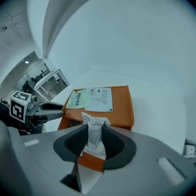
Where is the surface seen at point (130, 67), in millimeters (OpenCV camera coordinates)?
(211, -197, 317)

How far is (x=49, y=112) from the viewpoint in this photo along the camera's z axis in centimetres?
15.6

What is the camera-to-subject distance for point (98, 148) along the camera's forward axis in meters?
0.096

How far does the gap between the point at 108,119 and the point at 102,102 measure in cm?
5.9

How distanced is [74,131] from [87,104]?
0.113 metres

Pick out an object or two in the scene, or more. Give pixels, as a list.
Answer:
- mesh-printed packet [95, 122]

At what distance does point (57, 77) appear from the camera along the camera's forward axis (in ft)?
9.081

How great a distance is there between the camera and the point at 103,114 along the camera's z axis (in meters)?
0.164

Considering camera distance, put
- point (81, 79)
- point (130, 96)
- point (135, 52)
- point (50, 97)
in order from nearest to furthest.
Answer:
point (130, 96) → point (135, 52) → point (81, 79) → point (50, 97)

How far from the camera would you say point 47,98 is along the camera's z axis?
2145 mm

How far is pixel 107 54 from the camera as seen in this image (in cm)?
35.6

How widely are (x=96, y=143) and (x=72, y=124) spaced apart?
16.0 cm

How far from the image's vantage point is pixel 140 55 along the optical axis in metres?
0.227

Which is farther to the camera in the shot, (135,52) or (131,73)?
(131,73)

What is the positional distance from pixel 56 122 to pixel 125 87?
38.0cm

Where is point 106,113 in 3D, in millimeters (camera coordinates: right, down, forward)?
(24, 44, 165)

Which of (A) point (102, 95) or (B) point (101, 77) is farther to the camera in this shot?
(B) point (101, 77)

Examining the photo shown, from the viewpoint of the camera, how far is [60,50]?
0.715 m
